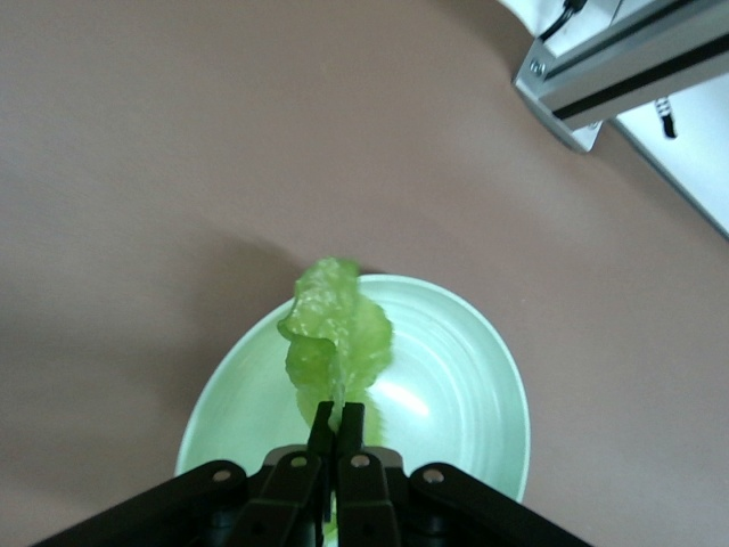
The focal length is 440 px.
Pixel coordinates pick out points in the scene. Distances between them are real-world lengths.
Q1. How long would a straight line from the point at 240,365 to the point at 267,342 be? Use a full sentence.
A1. Going straight from the point at 240,365 to the point at 267,342 covers 1.6 cm.

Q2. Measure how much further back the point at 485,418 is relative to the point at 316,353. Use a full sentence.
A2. Compared with the point at 316,353, the point at 485,418 is farther from the lens by 10.2 cm.

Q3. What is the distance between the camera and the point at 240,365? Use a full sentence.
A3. Seen from the camera, the point at 240,365 lies at a depth of 20.4 cm.

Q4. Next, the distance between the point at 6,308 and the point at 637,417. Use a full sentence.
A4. A string stretched from the point at 6,308 to the point at 637,417 would measure 40.4 cm.

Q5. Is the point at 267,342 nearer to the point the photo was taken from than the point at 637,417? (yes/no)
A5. yes

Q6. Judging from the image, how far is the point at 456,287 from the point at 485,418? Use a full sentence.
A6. The point at 456,287 and the point at 485,418 sit about 8.1 cm from each other.

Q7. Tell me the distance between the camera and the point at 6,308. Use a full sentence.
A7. The camera depth at the point at 6,308 is 18.5 cm.

